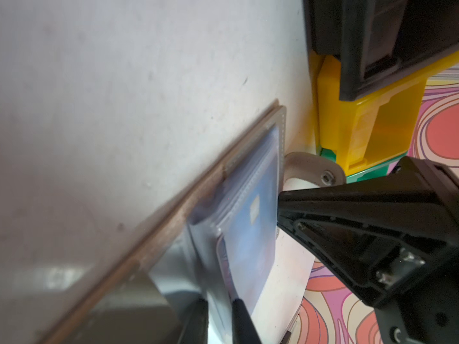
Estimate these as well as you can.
Input: left or right for the yellow bin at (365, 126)
A: left
B: right
Output: B: right
Input: How much farther forward along the approach axis is the yellow bin than the fingertips?
A: 2.9 cm
B: 10.5 cm
C: 20.0 cm
D: 5.5 cm
Output: B: 10.5 cm
